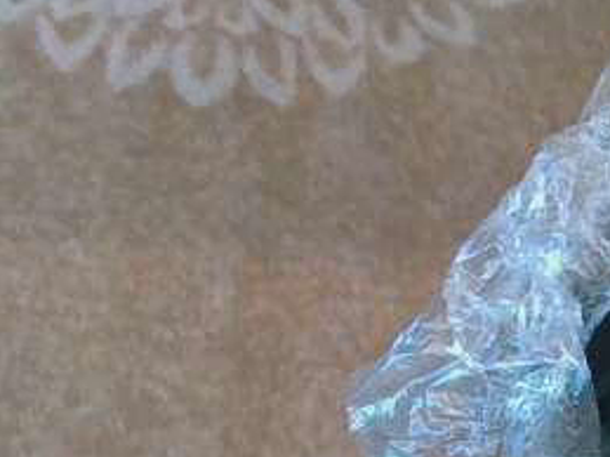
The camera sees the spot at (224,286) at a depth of 53 centimetres.
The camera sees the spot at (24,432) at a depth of 48 centimetres.
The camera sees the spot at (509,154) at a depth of 59 centimetres.
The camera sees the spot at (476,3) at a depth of 66 centimetres.
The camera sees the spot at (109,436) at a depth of 48 centimetres.
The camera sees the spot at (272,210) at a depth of 56 centimetres.
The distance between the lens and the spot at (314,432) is 49 centimetres.
